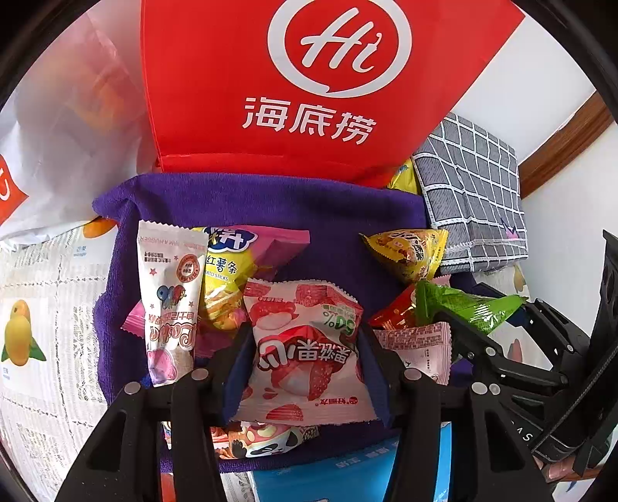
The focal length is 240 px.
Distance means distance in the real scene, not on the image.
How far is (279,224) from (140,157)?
0.467 feet

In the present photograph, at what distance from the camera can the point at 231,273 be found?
0.375 ft

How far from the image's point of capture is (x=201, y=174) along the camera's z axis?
163 mm

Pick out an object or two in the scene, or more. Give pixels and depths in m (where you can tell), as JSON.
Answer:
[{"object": "purple terry towel", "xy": [270, 205], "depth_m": 0.193}, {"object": "yellow-and-pink sweet potato stick bag", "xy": [240, 267], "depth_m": 0.117}, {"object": "tall white-and-pink candy sachet", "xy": [172, 294], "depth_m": 0.096}, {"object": "fruit-printed tablecloth", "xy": [35, 309]}, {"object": "pink-and-white strawberry-printed foil packet", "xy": [305, 348], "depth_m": 0.098}]

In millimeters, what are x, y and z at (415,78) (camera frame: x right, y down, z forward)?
(74, -127, 107)

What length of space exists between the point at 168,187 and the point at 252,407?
163 mm

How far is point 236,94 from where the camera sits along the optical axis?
11.2 cm

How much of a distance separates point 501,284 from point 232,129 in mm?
426

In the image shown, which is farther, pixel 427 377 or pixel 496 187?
pixel 496 187

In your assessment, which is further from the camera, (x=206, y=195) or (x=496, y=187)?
(x=496, y=187)

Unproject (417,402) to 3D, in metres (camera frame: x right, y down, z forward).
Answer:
(0.036, 0.042, 0.060)

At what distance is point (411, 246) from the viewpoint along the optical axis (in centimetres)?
17.3

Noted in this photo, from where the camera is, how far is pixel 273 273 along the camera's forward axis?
0.146 m

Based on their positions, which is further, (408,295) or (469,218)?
(469,218)

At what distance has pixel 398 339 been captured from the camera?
0.510 feet

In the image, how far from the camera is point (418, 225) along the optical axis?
0.760 feet

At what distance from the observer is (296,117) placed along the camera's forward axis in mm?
139
